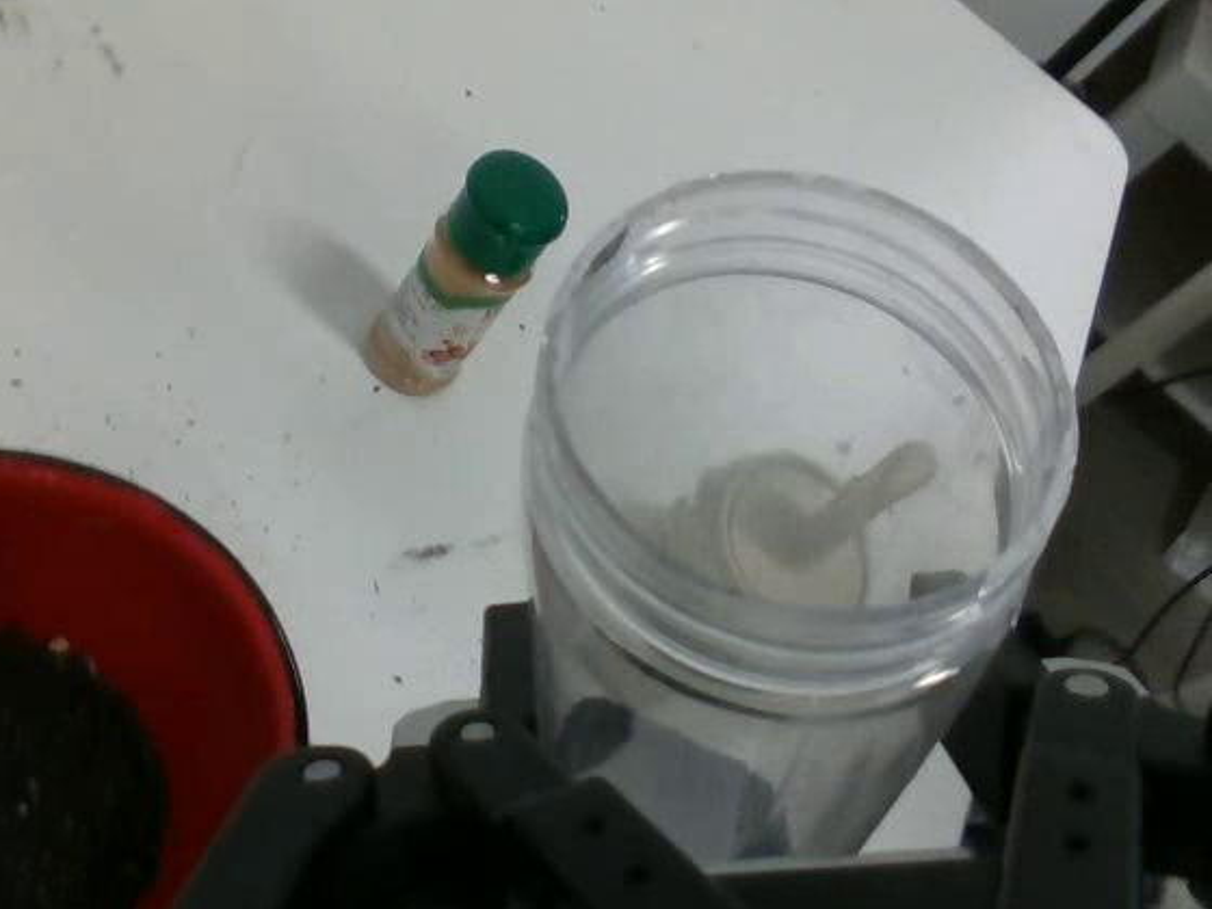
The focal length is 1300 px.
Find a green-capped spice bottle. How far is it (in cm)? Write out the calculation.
Location: (507, 213)
Edge pixels: (424, 249), (505, 299)
Span in pixels = sqrt((505 - 424)**2 + (299 - 249)**2) = 95 px
True span ~ 3.2 cm
Depth = focal length * true span / span in pixels = 1300 * 3.2 / 95 = 43.8 cm
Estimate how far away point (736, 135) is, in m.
0.658
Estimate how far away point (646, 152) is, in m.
0.621
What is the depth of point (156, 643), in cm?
37.4
